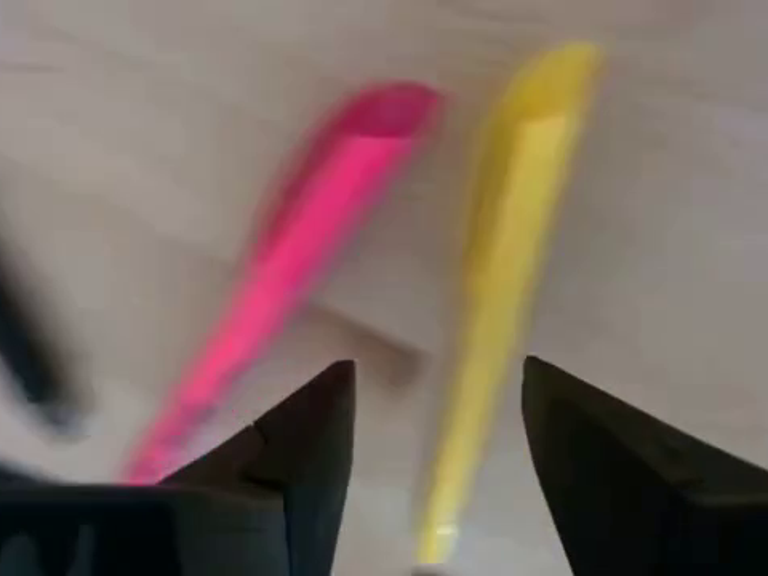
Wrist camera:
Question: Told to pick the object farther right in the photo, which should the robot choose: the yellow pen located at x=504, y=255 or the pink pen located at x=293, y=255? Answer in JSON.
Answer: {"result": "the yellow pen"}

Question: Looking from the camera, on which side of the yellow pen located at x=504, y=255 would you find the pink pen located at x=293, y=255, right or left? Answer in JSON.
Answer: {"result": "left"}

